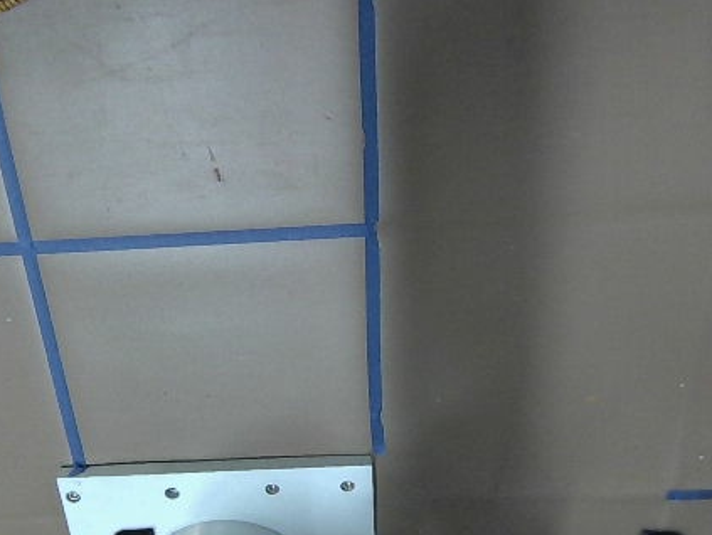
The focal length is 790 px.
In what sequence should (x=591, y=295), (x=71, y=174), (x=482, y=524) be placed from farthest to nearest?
(x=482, y=524) → (x=591, y=295) → (x=71, y=174)

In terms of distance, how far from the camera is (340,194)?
0.528 m

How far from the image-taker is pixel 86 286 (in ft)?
1.805

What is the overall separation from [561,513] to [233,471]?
27.4cm

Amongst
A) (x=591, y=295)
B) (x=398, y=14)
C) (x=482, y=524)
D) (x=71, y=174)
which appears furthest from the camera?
(x=482, y=524)

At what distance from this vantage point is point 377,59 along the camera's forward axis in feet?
1.609

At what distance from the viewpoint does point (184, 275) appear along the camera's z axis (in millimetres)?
549

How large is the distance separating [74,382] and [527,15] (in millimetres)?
408

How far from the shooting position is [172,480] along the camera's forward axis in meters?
0.606

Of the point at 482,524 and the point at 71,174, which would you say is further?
the point at 482,524

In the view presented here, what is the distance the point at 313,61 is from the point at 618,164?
0.690ft

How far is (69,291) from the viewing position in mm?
551

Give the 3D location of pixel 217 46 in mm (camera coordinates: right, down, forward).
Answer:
(-85, -135, 483)

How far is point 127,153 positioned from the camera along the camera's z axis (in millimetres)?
510

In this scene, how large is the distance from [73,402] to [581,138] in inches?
16.31

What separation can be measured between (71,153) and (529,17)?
301 millimetres

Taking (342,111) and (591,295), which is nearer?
(342,111)

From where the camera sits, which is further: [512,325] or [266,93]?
[512,325]

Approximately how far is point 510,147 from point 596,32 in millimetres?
84

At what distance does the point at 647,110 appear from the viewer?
20.08 inches

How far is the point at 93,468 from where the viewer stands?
61.4cm

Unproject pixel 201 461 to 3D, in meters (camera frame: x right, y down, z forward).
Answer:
(-0.123, 0.154, 0.616)

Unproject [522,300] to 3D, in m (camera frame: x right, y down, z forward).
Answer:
(0.119, 0.024, 0.567)
